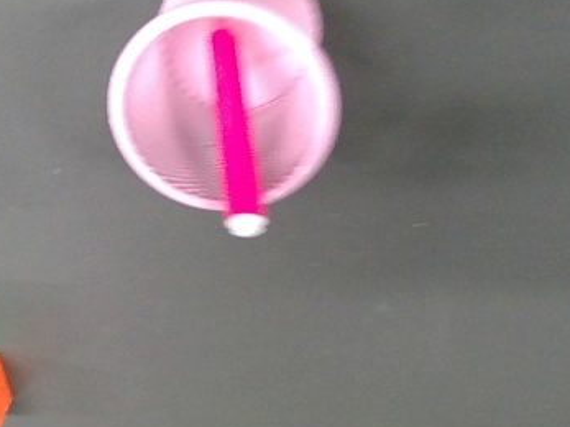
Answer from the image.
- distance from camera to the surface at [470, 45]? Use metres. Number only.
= 0.345
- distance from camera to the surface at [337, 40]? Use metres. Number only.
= 0.343
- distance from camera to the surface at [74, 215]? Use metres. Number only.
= 0.403
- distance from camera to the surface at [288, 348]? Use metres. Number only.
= 0.466
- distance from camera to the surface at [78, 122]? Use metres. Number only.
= 0.367
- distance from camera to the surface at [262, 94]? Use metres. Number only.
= 0.354
